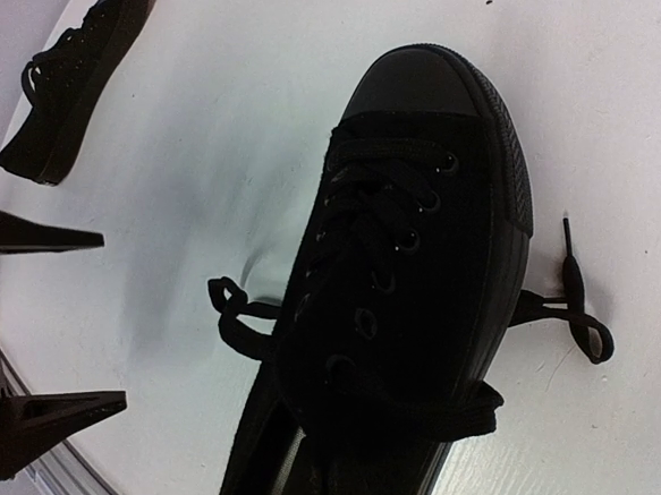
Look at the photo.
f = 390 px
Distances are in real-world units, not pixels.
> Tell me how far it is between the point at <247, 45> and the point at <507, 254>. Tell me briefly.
roughly 0.242m
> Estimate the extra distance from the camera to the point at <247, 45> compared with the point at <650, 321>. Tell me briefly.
About 0.117m.
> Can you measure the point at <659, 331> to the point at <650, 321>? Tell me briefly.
It comes to 0.008m.
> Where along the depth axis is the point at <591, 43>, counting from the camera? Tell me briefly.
0.173m.
